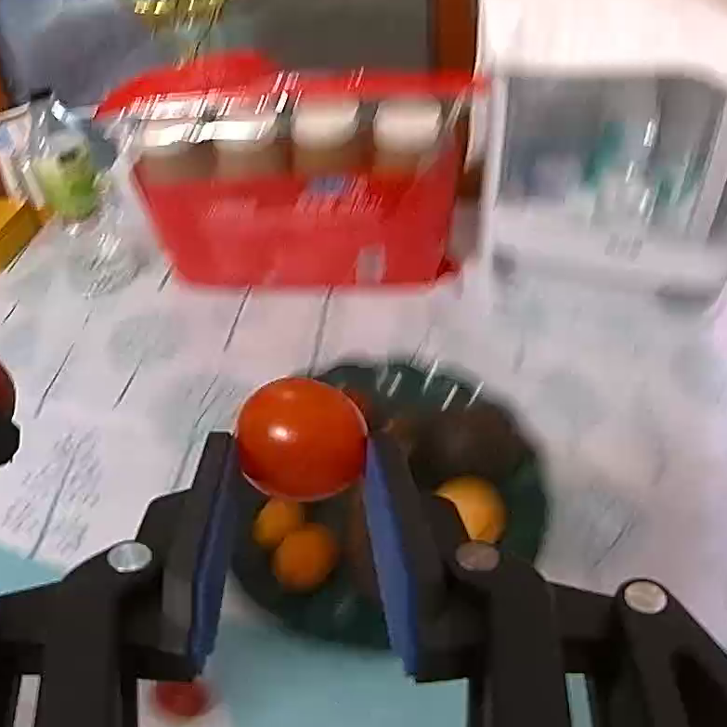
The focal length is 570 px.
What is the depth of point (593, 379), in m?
0.45
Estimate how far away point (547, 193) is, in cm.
43.8
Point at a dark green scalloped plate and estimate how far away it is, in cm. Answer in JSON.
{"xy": [336, 610], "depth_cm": 32.8}
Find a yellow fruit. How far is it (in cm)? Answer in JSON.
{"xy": [475, 501], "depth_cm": 33.2}
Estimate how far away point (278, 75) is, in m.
0.44
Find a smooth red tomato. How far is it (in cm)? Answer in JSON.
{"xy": [300, 434], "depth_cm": 11.5}
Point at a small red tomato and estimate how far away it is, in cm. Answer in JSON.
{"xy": [182, 702], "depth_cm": 27.5}
